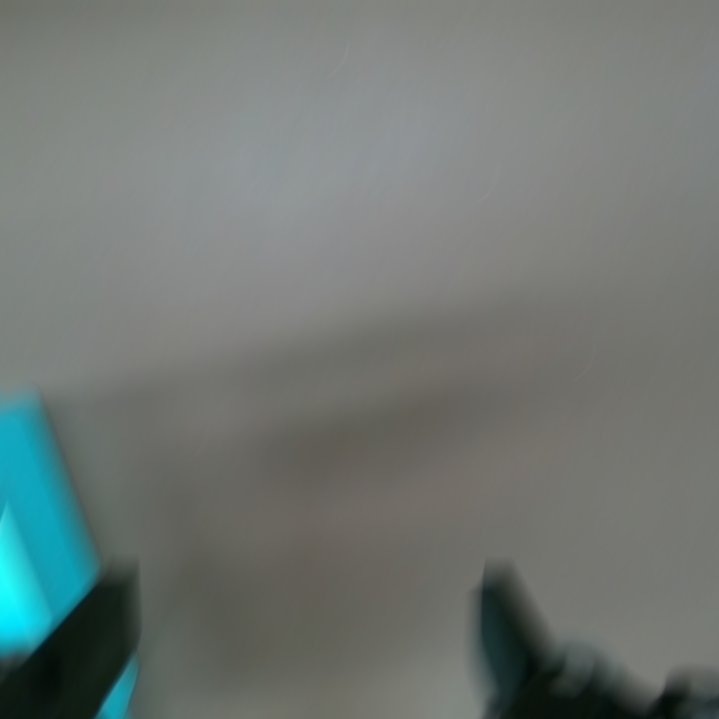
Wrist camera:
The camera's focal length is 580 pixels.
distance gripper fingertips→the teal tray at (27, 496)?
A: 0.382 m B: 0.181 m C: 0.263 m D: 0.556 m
A: 0.382 m
